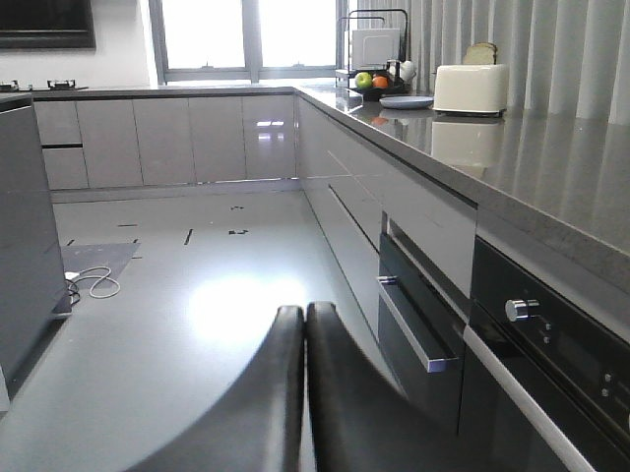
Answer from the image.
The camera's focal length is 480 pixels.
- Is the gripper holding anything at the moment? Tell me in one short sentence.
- No, the gripper isn't holding anything.
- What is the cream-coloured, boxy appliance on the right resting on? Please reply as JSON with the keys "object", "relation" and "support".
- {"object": "cream boxy appliance", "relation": "on", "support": "countertop"}
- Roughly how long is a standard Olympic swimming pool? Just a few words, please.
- 50 metres long
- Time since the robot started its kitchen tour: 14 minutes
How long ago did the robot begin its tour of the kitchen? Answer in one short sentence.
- The robot began its tour 14 minutes ago.
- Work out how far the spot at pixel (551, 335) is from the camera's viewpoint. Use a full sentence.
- The camera is separated from the spot at pixel (551, 335) by 0.65 m.
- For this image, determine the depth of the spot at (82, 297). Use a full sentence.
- The camera sees the spot at (82, 297) at a depth of 2.24 m.
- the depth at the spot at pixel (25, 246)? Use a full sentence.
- The picture puts the spot at pixel (25, 246) at a depth of 1.75 m.
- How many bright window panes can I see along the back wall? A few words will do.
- Two window panes
